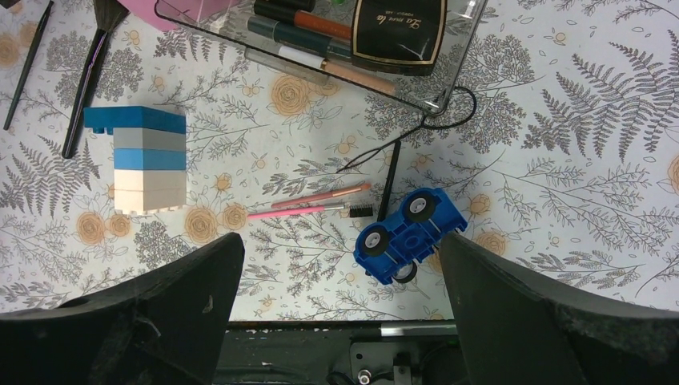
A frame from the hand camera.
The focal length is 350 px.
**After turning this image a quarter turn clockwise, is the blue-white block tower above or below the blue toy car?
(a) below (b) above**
b

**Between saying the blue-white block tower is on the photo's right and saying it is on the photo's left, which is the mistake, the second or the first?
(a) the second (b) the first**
b

